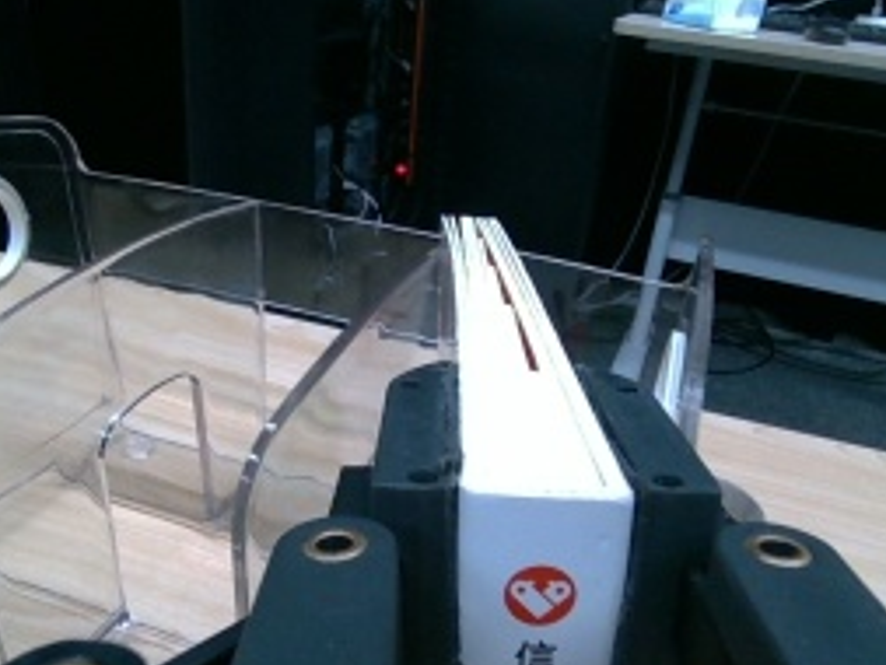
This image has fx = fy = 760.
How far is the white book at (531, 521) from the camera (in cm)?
7.7
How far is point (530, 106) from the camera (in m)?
1.66
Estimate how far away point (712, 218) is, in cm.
165.8
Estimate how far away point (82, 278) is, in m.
0.20
